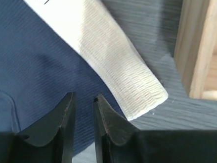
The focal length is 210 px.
1. distance from camera to the point at [60, 140]?
(A) 15.5 centimeters (B) 7.6 centimeters
(B)
2. What distance separates the point at [83, 109] from the point at [28, 62]?
(A) 2.1 centimeters (B) 3.5 centimeters (C) 5.7 centimeters (D) 1.3 centimeters
(C)
3. How far from the camera would you say the point at [148, 93] is?
(A) 7.2 centimeters (B) 15.7 centimeters
(B)
